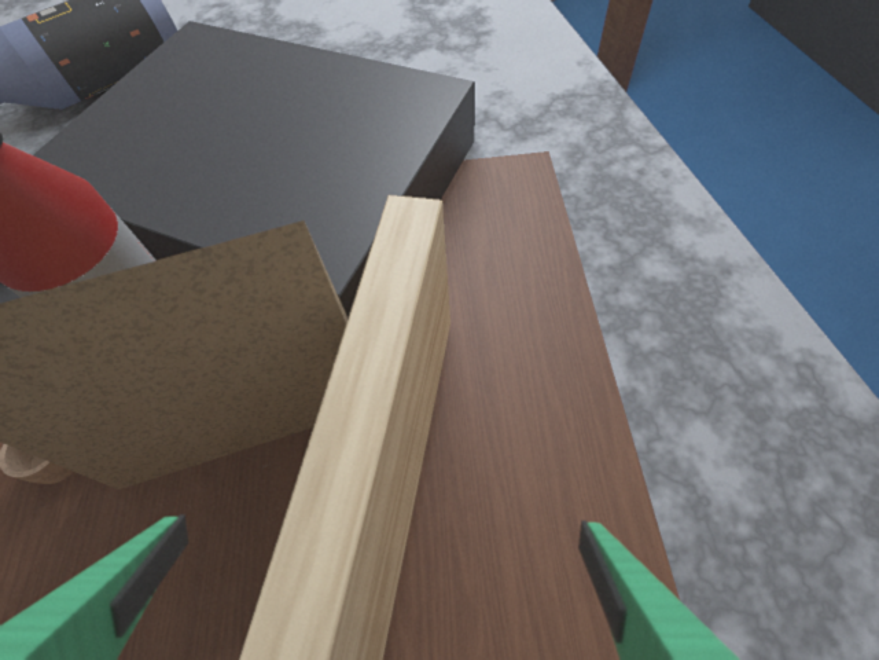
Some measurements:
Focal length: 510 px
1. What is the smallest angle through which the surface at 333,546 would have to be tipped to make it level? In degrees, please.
0 degrees
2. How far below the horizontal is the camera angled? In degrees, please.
59 degrees
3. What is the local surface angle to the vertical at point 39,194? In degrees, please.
25 degrees
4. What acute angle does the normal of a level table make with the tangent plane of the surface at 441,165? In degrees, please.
0 degrees
